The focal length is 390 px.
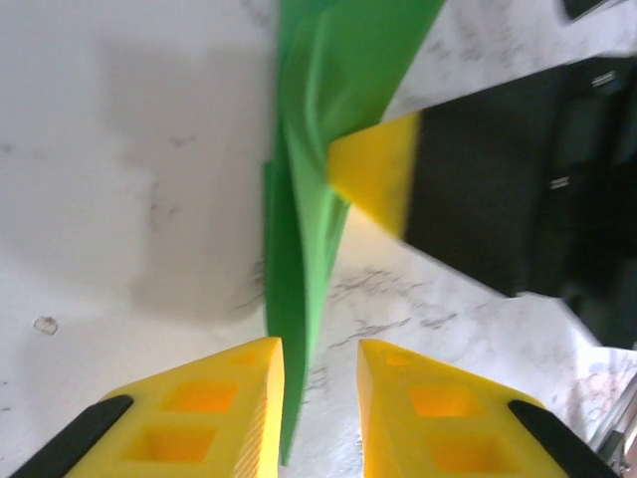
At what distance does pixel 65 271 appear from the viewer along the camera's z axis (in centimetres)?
9.4

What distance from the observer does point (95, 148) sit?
95 mm

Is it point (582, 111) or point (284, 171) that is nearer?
point (582, 111)

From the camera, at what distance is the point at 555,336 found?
29.3 centimetres

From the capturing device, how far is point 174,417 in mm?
60

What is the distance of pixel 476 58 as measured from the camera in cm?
19.3

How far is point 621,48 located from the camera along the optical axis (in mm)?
324

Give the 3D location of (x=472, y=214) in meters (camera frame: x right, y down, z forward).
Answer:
(0.040, -0.006, 0.101)

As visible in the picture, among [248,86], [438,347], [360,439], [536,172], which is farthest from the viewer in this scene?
[438,347]

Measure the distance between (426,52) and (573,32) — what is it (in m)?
0.168

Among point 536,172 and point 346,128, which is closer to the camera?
point 536,172

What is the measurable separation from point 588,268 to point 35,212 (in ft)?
0.453

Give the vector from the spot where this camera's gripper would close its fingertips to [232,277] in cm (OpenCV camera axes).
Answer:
(-2.7, -1.7, 2.6)

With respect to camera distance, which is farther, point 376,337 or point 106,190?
point 376,337

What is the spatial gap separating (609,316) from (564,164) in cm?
3.8

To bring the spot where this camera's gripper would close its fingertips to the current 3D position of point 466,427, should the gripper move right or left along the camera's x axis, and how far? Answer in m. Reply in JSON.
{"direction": "right", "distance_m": 0.021}

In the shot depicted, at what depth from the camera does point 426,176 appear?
0.102m

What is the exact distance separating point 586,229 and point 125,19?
5.10 inches

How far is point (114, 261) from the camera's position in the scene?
3.95 inches

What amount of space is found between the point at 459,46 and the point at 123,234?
170 mm

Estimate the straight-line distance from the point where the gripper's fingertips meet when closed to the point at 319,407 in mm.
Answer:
65

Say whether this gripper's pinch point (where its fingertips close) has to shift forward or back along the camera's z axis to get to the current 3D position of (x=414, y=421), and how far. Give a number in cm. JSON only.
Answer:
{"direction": "back", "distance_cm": 3.6}

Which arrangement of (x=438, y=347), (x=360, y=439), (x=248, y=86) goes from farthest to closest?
1. (x=438, y=347)
2. (x=360, y=439)
3. (x=248, y=86)

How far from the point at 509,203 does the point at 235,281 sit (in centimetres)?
8.1

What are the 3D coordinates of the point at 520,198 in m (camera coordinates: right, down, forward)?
(0.051, -0.010, 0.097)

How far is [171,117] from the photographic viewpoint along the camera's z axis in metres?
0.106

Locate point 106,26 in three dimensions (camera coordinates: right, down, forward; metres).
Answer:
(-0.051, -0.052, 0.094)
